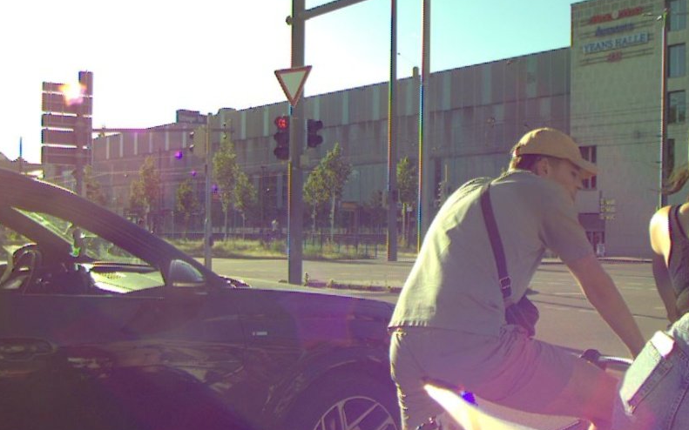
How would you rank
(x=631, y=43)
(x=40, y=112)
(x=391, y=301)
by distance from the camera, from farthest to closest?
(x=631, y=43) → (x=40, y=112) → (x=391, y=301)

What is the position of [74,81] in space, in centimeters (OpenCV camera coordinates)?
(-1049, -500, 3234)

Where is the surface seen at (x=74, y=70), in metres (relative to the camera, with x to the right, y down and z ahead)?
(-10.49, -5.42, 32.38)

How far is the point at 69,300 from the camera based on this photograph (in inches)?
157

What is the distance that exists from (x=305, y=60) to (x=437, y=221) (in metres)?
13.8

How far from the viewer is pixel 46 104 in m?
31.6

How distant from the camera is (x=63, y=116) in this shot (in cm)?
3189

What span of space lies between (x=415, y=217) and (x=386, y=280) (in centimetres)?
20

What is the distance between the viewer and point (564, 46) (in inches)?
3032

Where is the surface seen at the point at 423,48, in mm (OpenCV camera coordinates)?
(1787, -3701, 20152)

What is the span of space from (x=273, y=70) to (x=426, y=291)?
14266 mm

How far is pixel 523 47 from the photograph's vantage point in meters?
80.2

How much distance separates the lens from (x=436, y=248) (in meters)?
2.60

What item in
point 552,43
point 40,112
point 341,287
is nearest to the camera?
point 341,287

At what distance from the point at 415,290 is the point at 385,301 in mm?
111

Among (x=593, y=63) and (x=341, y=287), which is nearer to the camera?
(x=341, y=287)

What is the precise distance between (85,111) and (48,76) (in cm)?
191

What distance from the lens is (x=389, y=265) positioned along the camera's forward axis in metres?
2.56

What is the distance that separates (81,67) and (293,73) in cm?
1891

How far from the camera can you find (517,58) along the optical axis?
8069 cm

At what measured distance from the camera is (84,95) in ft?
107

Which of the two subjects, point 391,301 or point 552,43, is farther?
point 552,43

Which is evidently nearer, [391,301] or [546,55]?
[391,301]
